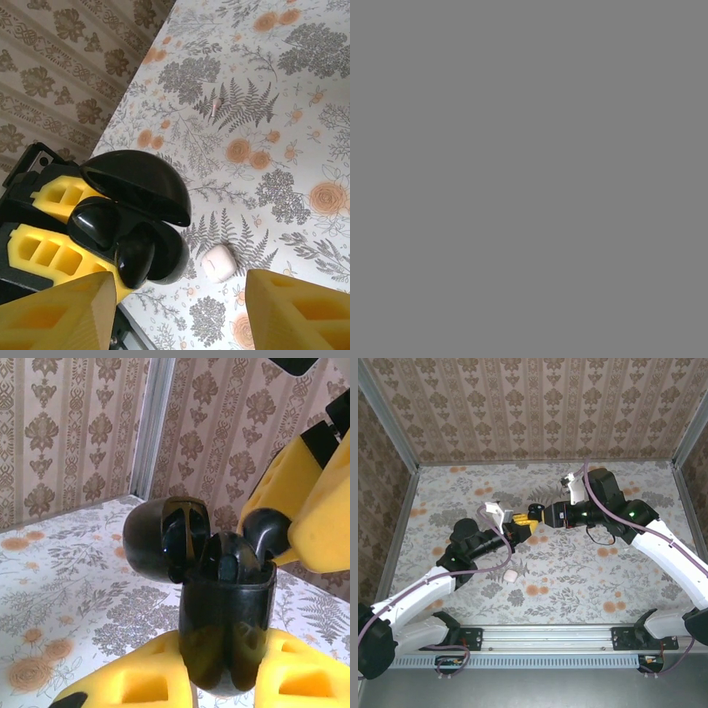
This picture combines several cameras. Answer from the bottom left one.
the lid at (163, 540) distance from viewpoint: 2.8 inches
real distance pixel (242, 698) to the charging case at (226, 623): 15.7 inches
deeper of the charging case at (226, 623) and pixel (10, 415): pixel (10, 415)
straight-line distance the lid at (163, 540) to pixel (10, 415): 24.0 inches
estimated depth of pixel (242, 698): 16.2 inches
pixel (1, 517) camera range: 25.9 inches
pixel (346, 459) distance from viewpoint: 3.4 inches
